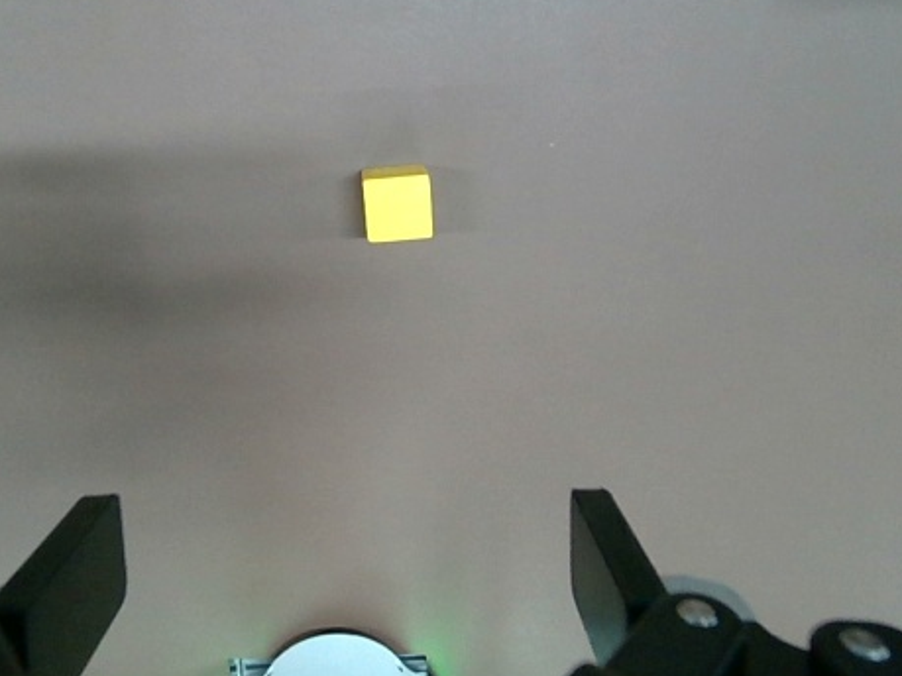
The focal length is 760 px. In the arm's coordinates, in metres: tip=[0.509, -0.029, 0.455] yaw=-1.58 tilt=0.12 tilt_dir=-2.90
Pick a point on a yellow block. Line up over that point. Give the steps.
Yellow block: at (395, 191)
Spot straight below the gripper: (360, 170)
Gap right in the picture ≈ 0.027 m
Gap up in the picture ≈ -0.009 m
Picture right, in the arm's axes = (cos(yaw), sin(yaw)) = (cos(-1.58), sin(-1.58)) = (-0.009, -1.000)
Picture up, in the arm's axes = (-sin(yaw), cos(yaw)) = (1.000, -0.009)
Move = gap right × picture right + gap up × picture up = 0.027 × (-0.009, -1.000) + (-0.009) × (1.000, -0.009) = (-0.009, -0.027) m
Target = tip + move = (0.509, -0.029) + (-0.009, -0.027) = (0.500, -0.056) m
Length of the move = √((-0.009)² + (-0.027)²) = 0.028 m
Already lined up (within 0.02 m)? 0.028 ≥ 0.02, so no
